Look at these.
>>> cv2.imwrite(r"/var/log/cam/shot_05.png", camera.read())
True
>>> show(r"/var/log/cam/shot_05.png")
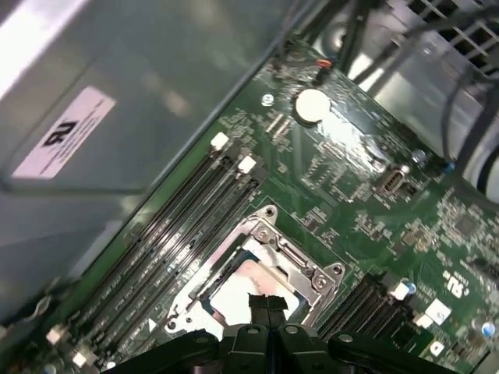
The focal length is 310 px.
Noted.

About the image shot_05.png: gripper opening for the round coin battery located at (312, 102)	2.2 cm
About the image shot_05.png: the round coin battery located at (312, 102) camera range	18.8 cm
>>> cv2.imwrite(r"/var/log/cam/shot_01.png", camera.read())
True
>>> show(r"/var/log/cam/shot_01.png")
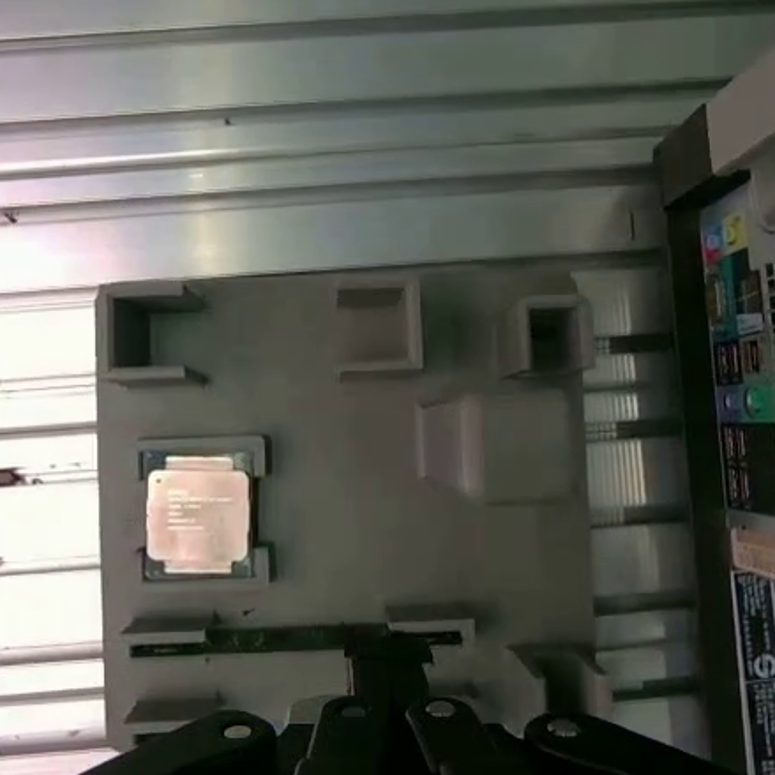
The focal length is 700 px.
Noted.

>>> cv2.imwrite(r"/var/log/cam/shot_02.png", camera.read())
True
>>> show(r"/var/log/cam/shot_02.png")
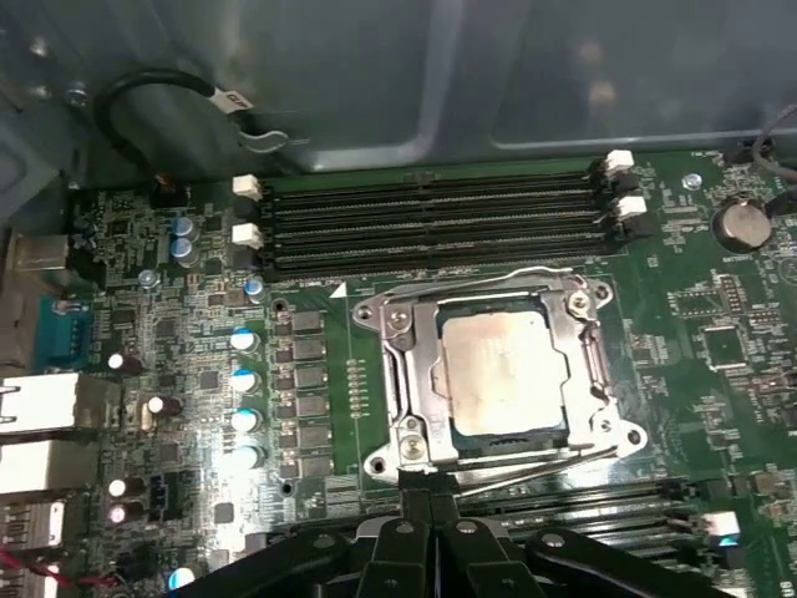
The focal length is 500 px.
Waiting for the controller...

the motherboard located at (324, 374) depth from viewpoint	18.2 cm
